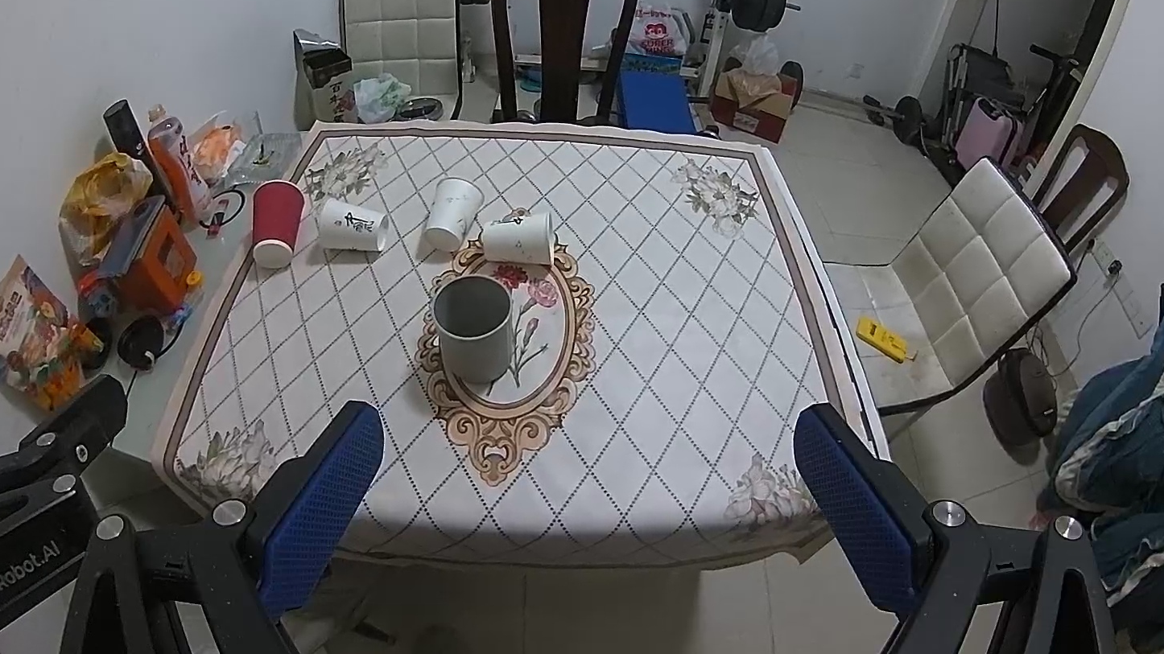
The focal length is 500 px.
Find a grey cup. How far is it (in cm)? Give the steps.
Position in the image: (472, 307)
Edges: (469, 275), (476, 382)
Size in pixels = √((476 − 469)² + (382 − 275)²) = 107 px
Real size ≈ 12.1 cm
Depth = focal length × real size / size in pixels = 500 × 12.1 / 107 = 56.5 cm
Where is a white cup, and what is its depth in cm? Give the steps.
Position in the image: (459, 199)
Edges: (443, 250), (464, 180)
Size in pixels = √((464 − 443)² + (250 − 180)²) = 73 px
Real size ≈ 10.3 cm
Depth = focal length × real size / size in pixels = 500 × 10.3 / 73 = 70.5 cm
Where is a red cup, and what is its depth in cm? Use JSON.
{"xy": [279, 202], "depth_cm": 63.1}
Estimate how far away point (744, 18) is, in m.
2.039
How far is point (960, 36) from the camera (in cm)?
223.7
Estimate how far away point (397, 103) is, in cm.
142.2
